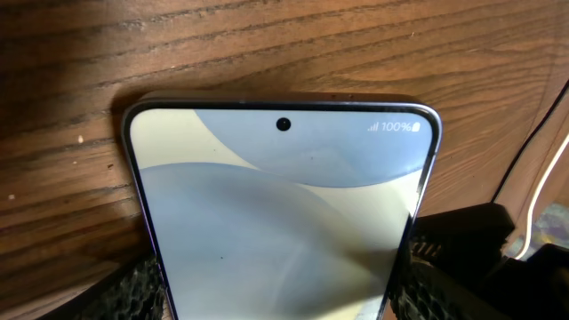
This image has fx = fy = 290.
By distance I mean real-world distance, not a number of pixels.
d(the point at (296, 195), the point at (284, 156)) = 0.5 inches
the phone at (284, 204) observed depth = 3.1 inches
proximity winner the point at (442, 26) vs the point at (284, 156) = the point at (284, 156)
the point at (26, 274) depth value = 3.0 inches
